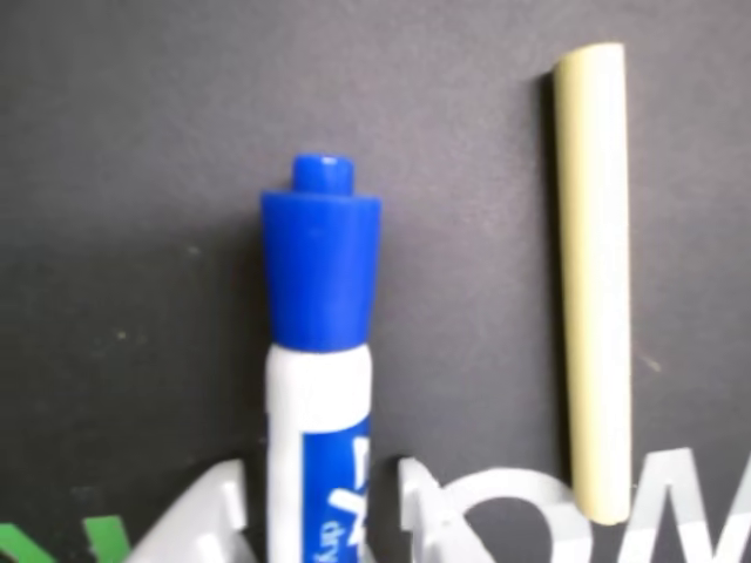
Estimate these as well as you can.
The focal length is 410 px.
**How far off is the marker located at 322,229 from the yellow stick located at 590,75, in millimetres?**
44

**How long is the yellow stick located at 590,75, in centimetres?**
8.0

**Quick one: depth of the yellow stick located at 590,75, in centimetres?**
5.7

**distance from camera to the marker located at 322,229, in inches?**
2.1

